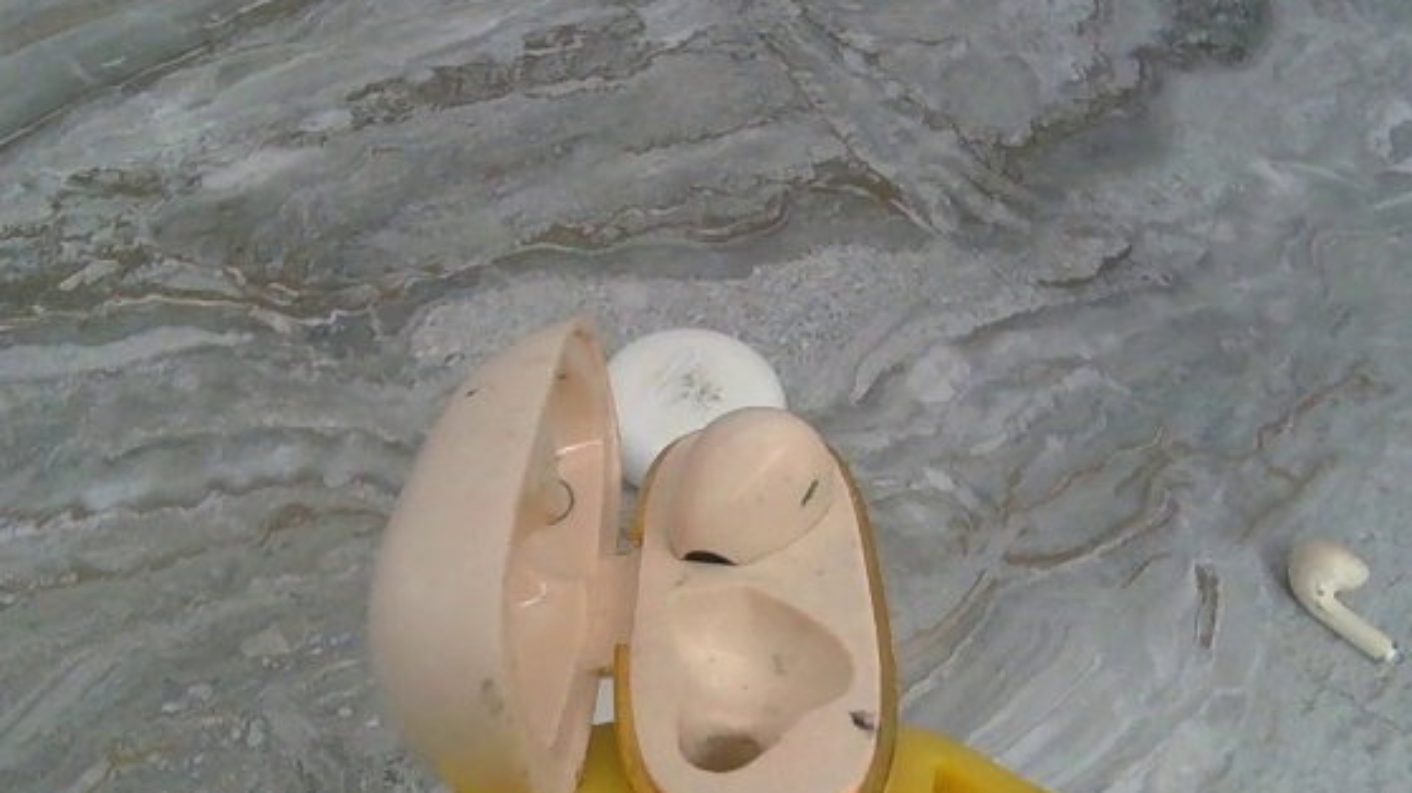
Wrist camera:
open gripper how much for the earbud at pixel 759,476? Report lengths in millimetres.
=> About 13 millimetres
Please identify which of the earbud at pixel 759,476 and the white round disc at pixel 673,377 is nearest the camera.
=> The earbud
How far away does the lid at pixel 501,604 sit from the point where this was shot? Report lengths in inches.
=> About 2.6 inches
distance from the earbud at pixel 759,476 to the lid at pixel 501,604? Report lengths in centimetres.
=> About 2.6 centimetres
